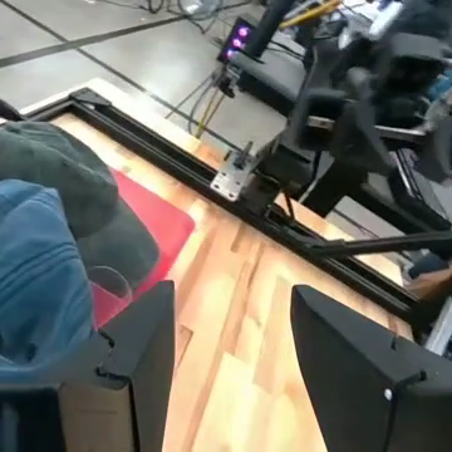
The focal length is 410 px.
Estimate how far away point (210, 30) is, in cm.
447.1
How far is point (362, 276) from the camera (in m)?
0.754
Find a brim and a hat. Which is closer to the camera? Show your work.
Brim: pixel (121, 249), depth: about 45.2 cm
Hat: pixel (35, 155), depth: about 36.9 cm
Depths: 36.9 < 45.2
Closer: hat
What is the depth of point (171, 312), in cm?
9.0
